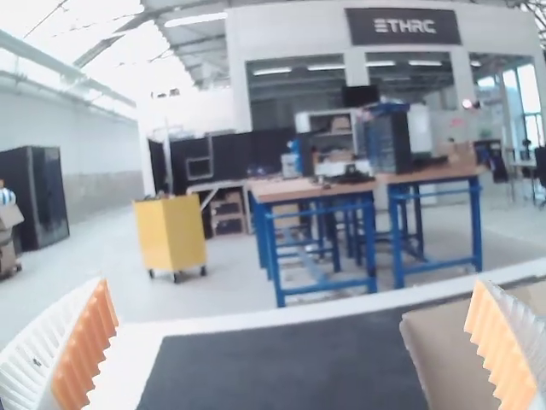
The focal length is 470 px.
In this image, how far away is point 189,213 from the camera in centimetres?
459.5

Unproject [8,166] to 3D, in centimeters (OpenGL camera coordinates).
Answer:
(-445.5, 72.7, -599.2)

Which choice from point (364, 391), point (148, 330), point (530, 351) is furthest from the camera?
point (148, 330)

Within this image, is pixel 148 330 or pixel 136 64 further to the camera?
pixel 136 64

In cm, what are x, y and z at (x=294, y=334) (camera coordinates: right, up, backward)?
(0.1, -25.2, -96.2)

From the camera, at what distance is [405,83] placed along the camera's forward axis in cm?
702.8

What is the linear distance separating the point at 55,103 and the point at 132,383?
7.861m

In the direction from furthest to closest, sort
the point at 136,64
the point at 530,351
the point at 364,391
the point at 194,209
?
the point at 136,64 > the point at 194,209 > the point at 364,391 > the point at 530,351

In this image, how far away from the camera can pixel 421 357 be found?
0.418 m

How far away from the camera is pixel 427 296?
1108 mm

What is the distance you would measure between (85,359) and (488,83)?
310.72 inches

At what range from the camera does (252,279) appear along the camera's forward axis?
14.967ft

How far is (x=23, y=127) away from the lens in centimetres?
644.1

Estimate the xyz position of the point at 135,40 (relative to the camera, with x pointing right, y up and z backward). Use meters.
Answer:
(-2.952, 3.209, -7.748)

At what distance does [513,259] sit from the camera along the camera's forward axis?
405.1 centimetres

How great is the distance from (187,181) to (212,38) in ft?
9.061

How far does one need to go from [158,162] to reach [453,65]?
489.2cm

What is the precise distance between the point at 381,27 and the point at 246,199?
345.8 centimetres

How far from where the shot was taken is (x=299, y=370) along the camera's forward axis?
30.54 inches

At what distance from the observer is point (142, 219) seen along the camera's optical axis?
4643mm

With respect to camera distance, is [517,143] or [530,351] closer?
[530,351]

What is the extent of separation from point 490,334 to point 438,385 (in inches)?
12.92
